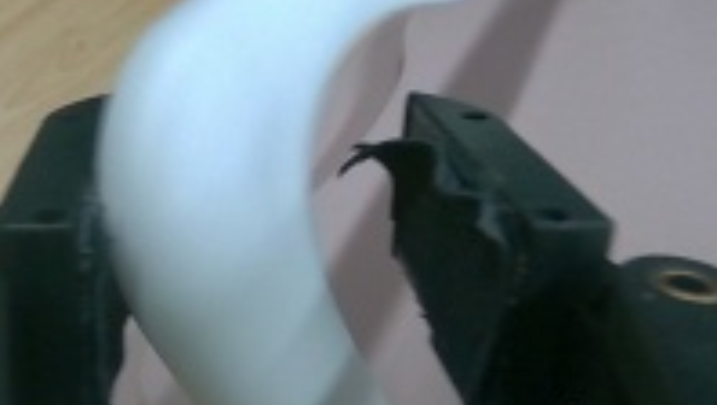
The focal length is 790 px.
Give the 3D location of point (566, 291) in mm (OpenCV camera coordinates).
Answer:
(20, 9, 85)

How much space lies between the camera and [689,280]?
0.267ft

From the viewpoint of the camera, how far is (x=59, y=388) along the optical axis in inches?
3.15

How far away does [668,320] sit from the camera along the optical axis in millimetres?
74

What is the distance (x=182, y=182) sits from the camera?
84 millimetres

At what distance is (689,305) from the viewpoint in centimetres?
7.7

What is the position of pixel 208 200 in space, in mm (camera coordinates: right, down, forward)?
(-17, 0, 85)

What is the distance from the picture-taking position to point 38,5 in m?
0.42

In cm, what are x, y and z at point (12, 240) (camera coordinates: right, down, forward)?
(-3.5, 0.4, 7.5)

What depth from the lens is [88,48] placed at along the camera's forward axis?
0.41 m

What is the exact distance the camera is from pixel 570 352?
0.09 metres

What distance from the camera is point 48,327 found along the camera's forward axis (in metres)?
0.08
